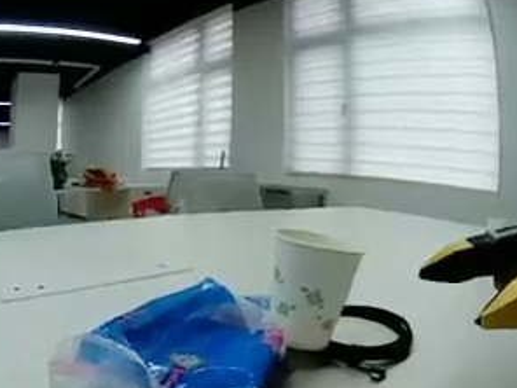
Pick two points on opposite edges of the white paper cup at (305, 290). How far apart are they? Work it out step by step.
Real span ~ 5.7 cm
Edges: (272, 279), (344, 303)
Span in the image = sqrt((344 - 272)**2 + (303 - 279)**2) = 76 px
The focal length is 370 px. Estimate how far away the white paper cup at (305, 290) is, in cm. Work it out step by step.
Distance = focal length * real span / span in the image = 370 * 5.7 / 76 = 27.8 cm
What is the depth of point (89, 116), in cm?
543.3
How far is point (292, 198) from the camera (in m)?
2.46
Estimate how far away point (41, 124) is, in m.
4.83
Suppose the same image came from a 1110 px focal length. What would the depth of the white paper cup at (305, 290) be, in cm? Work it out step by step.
Distance = focal length * real span / span in the image = 1110 * 5.7 / 76 = 83.2 cm
